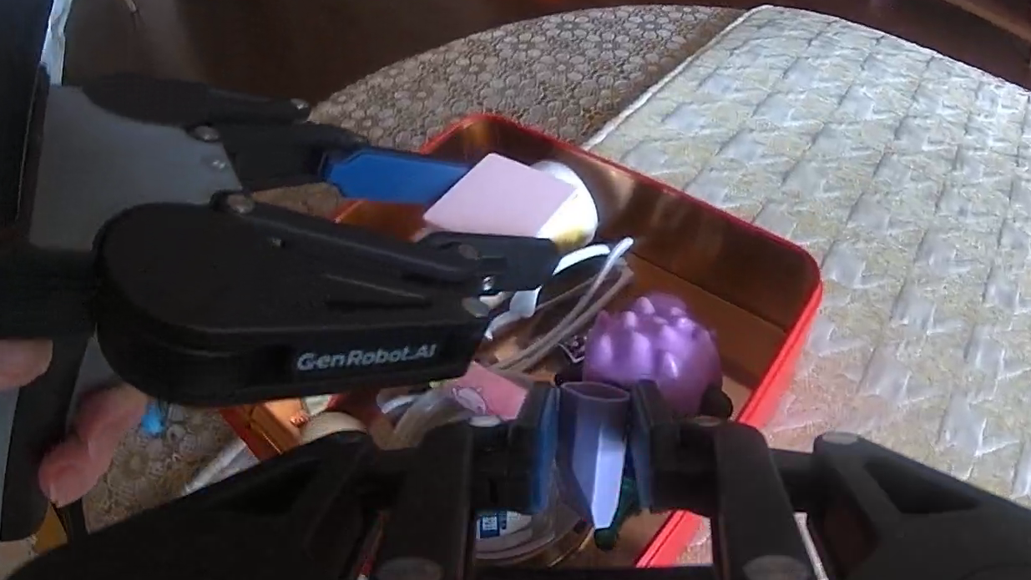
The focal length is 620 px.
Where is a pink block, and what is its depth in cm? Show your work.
Position in the image: (501, 198)
Edge pixels: (448, 191), (571, 199)
Size in pixels = √((571 − 448)² + (199 − 191)²) = 123 px
True size ≈ 4.6 cm
Depth = focal length × true size / size in pixels = 620 × 4.6 / 123 = 23.2 cm
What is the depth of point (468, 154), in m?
0.299
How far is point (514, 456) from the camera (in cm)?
10.1
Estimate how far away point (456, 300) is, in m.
0.146
